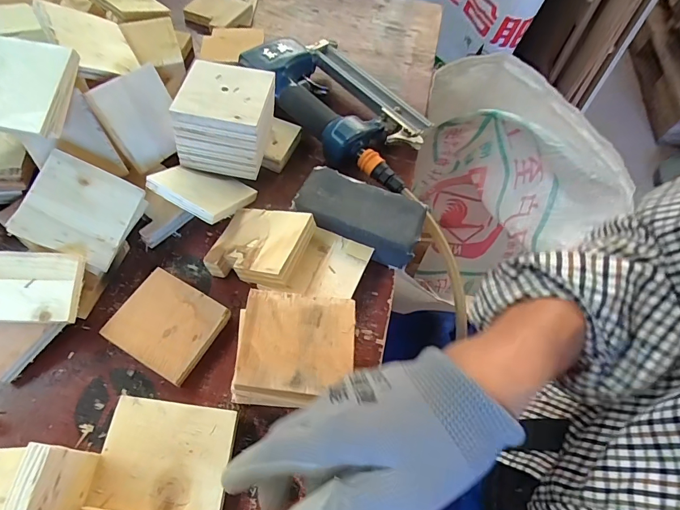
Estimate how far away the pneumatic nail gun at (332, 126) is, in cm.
49.1
